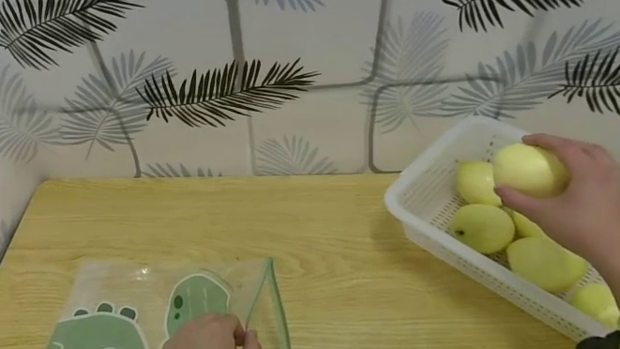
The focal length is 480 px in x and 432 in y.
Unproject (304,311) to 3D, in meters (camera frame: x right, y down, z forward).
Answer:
(-0.011, 0.200, 0.690)

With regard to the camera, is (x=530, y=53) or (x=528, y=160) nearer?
(x=528, y=160)

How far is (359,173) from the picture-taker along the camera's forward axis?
0.859m

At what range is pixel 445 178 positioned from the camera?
2.605ft

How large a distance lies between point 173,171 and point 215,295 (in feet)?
0.929

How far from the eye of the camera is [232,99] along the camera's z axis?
0.724 m

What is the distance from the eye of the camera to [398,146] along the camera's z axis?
834mm

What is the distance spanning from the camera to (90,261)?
72.3cm

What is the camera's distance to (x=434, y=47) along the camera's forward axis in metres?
0.683

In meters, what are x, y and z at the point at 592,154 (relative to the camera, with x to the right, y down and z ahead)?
(0.275, -0.025, 0.533)

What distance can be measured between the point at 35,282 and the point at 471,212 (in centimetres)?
63.3

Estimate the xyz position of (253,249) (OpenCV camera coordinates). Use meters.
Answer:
(-0.086, 0.123, 0.746)

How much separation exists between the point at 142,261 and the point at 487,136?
57.1cm

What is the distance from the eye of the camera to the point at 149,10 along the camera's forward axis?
22.26 inches

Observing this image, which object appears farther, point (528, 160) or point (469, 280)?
point (469, 280)

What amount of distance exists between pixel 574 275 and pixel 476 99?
0.927 ft

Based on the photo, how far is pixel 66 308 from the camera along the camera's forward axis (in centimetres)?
66.3

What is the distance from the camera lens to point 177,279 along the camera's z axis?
2.284ft

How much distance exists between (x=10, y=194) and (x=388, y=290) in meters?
0.605

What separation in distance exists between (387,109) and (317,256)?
0.886 feet
